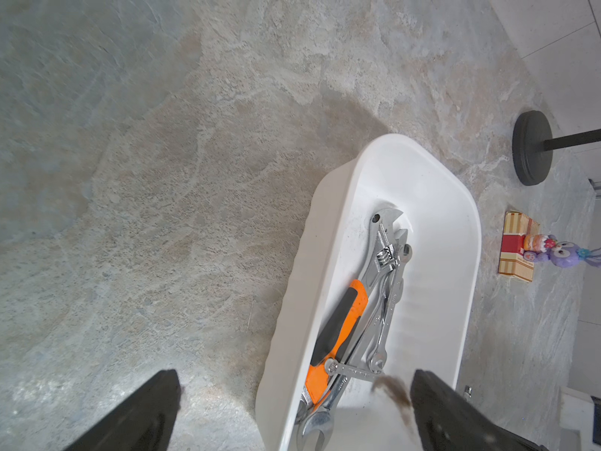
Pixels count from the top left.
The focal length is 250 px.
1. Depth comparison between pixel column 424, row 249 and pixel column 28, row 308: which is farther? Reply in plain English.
The farther one is pixel column 424, row 249.
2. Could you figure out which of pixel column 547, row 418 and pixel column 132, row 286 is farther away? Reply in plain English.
Pixel column 547, row 418 is further.
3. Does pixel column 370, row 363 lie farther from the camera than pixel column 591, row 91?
No.
